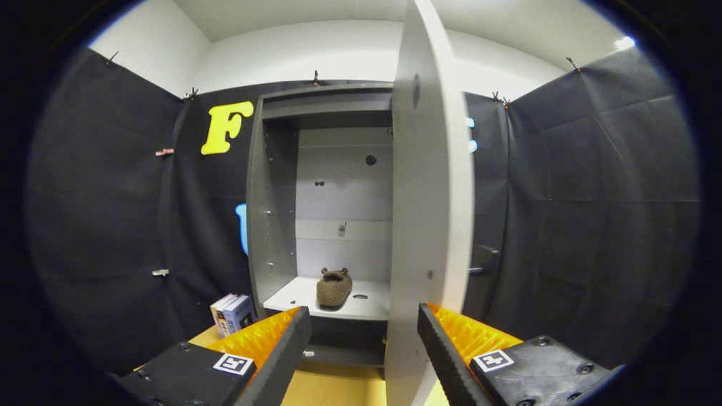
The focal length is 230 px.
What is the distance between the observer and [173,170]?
87.0 cm

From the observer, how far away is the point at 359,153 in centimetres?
80.7

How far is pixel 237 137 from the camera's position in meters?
0.922

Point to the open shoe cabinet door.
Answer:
(430, 178)

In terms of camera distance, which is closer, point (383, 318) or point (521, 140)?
point (383, 318)

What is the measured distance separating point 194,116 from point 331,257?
1.116 m

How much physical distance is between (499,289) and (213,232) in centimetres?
144.5

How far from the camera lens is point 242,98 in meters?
0.931

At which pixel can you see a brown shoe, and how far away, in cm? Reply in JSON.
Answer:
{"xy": [333, 287], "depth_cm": 57.8}

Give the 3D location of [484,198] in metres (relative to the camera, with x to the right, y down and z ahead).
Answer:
(0.587, -0.027, 0.977)

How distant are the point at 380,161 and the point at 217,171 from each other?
2.464 feet

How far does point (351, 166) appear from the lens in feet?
2.650

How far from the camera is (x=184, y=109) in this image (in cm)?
90.4

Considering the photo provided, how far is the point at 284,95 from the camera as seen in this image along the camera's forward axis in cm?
53.8

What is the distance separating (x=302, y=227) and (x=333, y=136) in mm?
397

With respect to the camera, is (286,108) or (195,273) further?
(195,273)

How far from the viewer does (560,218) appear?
67.8 centimetres

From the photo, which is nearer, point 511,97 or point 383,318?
point 383,318

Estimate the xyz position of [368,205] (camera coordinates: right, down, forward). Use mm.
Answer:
(27, 9, 796)
